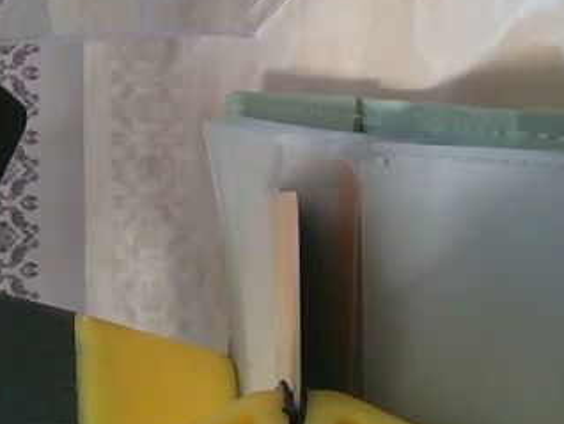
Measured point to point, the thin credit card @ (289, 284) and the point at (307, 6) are 2.7 inches apart.
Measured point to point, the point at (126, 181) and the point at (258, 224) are 9.1 inches apart.
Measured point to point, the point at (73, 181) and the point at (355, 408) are 23.0 inches apart.
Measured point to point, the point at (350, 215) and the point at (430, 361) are 1.2 inches apart.
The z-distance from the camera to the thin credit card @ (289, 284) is 4.0 inches.
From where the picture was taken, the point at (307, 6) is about 5.7 inches away.
